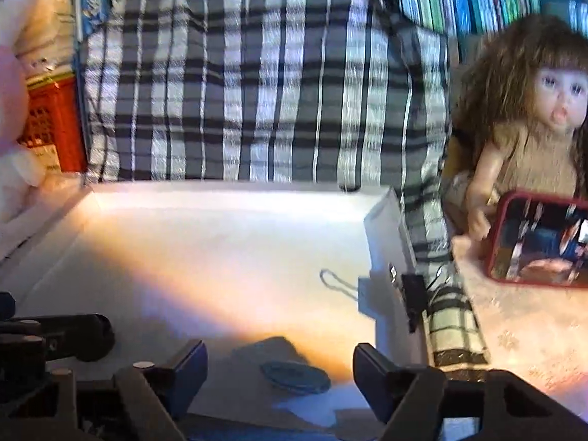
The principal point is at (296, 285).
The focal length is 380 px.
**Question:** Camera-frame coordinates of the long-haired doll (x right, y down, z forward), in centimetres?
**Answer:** [23.0, -10.9, 27.6]

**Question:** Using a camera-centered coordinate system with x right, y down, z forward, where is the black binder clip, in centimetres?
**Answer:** [7.6, 2.4, 21.5]

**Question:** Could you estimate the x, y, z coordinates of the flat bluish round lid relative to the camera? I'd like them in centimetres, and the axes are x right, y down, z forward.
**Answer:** [0.7, 6.6, 20.3]

